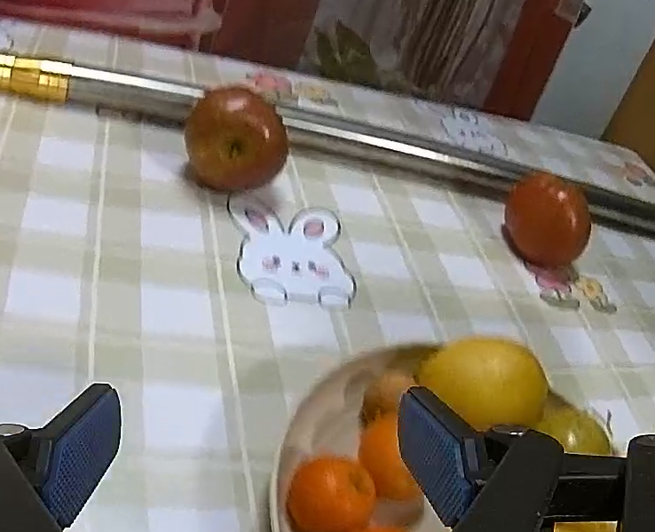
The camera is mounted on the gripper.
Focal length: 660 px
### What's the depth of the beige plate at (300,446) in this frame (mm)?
279

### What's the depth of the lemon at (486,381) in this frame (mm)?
300

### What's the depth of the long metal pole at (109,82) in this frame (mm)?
448

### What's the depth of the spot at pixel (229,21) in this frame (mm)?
850

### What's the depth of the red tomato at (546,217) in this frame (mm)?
476

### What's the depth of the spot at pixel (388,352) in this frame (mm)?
328

